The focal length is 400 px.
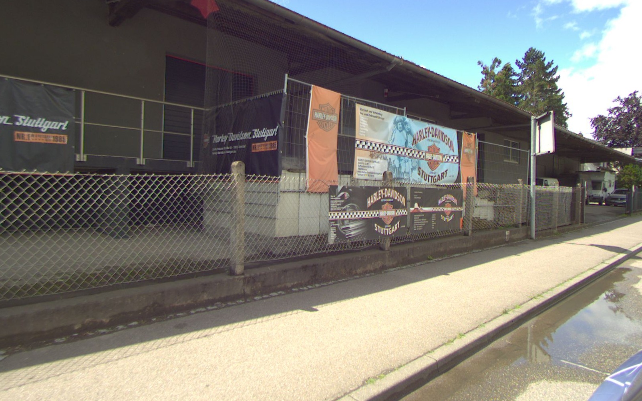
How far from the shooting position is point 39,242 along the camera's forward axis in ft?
20.4

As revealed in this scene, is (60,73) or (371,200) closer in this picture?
(371,200)

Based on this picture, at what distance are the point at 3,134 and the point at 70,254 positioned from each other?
2.02m

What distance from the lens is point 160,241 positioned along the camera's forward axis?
6.97 metres

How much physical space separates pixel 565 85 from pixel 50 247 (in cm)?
6805

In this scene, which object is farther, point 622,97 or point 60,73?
point 622,97

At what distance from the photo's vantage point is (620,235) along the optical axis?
13.0 m

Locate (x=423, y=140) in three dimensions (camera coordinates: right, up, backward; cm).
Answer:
(233, 133, -918)

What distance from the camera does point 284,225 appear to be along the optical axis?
21.0 feet

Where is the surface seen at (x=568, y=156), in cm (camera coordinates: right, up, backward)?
(2251, 387, -3737)

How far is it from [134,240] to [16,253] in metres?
1.81

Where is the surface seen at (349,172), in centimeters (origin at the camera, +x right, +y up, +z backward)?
(54, 52, -765)

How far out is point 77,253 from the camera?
5.73m

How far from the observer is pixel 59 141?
244 inches

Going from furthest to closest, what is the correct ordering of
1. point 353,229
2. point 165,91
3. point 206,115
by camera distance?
point 165,91 > point 206,115 > point 353,229

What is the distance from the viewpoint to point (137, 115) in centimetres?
864

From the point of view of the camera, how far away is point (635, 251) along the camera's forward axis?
33.7ft

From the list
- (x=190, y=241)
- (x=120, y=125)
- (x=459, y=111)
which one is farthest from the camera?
(x=459, y=111)

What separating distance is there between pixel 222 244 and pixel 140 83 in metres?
4.36

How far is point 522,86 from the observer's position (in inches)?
2396

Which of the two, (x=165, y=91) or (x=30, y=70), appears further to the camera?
(x=165, y=91)

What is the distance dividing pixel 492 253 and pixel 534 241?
2.79 metres

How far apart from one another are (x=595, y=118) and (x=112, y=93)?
7816cm
